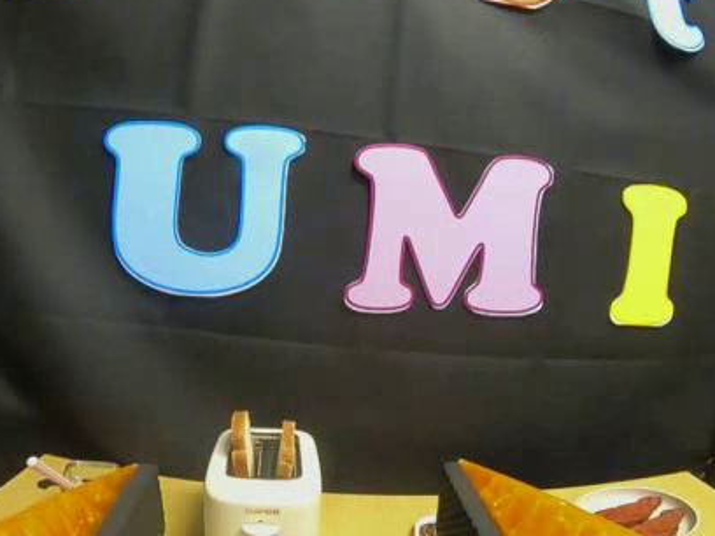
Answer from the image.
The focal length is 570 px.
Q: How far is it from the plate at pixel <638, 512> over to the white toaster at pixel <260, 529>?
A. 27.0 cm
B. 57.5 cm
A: B
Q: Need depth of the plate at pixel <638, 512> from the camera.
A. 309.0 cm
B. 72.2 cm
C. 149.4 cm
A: B
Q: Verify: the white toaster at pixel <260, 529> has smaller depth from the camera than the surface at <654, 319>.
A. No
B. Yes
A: B
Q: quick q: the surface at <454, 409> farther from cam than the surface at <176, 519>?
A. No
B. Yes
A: B
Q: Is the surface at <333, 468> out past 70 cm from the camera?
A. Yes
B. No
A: A
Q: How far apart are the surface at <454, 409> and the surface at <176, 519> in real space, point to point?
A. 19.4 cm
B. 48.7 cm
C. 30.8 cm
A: B
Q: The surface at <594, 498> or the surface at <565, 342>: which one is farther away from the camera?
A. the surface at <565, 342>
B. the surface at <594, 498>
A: A
